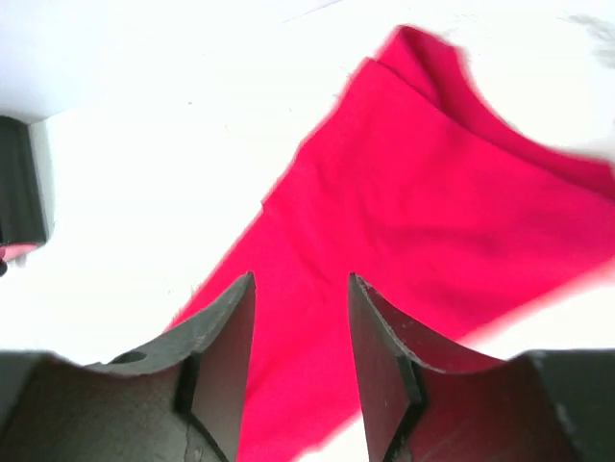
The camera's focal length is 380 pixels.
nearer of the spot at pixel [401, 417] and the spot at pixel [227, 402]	the spot at pixel [401, 417]
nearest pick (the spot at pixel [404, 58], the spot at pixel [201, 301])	the spot at pixel [404, 58]
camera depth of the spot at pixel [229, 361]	0.10 m
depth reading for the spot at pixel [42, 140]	0.57 m
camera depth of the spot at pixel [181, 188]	0.44 m
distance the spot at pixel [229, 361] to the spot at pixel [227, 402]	0.01 m
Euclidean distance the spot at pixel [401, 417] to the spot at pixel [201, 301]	0.39 m
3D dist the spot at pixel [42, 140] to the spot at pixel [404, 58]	0.54 m
